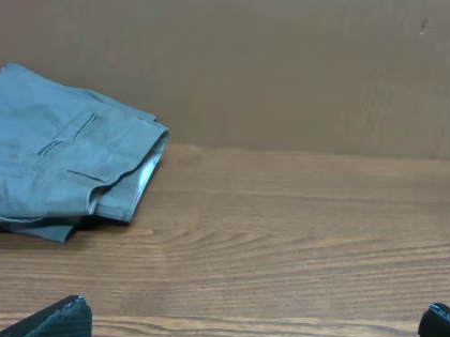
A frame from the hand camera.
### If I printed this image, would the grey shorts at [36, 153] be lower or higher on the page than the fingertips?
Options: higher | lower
higher

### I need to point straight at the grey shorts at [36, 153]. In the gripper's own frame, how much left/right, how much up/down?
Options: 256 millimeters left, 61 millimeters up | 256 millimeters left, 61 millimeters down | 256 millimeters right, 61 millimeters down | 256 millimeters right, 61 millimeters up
256 millimeters left, 61 millimeters down

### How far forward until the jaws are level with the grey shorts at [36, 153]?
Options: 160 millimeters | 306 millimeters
306 millimeters

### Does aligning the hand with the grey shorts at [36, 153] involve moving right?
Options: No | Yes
No

